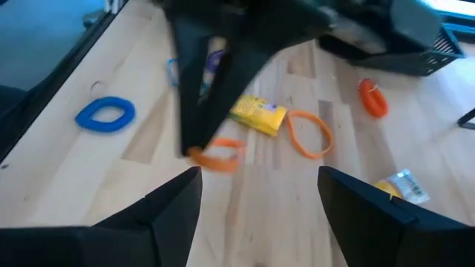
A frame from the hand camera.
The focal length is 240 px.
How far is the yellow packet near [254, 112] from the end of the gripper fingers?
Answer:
About 17.5 cm.
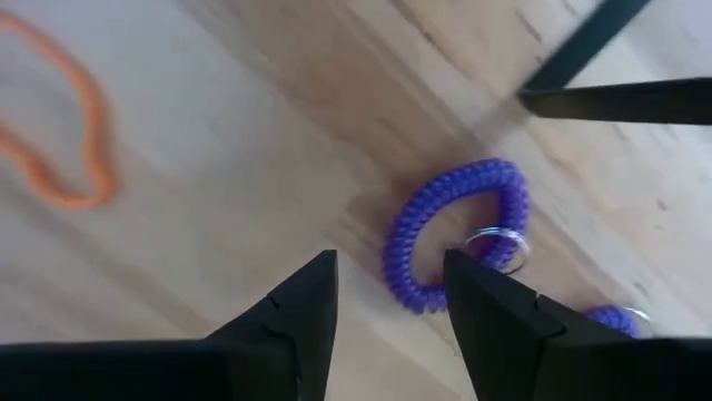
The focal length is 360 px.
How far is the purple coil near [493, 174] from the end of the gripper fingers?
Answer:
About 4.6 cm.
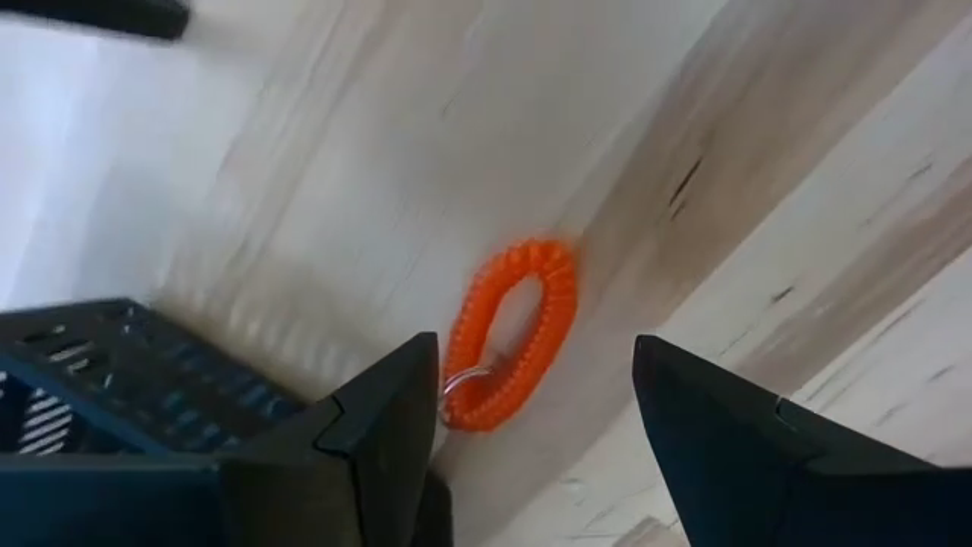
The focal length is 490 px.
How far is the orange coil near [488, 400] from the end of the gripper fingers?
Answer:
About 4.3 cm.
